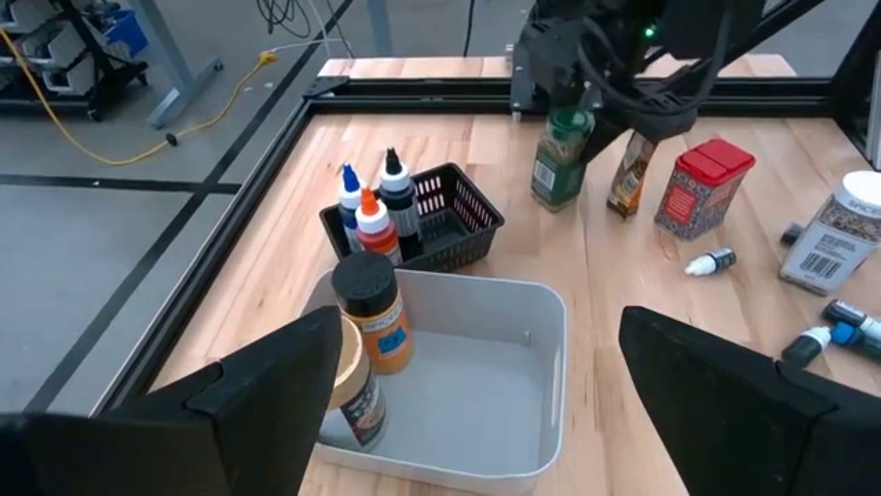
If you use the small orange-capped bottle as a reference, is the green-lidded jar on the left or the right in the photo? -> right
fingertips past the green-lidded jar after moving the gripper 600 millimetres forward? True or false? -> True.
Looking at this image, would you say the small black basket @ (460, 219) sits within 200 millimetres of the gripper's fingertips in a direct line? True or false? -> False.
